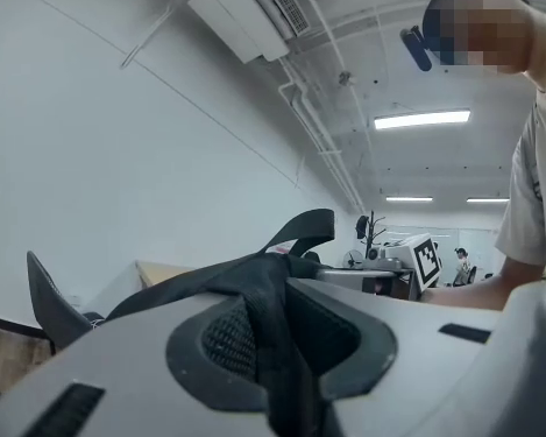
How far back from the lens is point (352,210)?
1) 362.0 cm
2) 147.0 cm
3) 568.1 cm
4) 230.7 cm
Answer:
3
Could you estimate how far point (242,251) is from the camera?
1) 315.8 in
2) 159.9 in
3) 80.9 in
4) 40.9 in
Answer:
3
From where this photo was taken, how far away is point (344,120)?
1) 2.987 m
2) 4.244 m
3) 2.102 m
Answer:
1
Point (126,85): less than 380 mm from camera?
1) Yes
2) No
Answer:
2
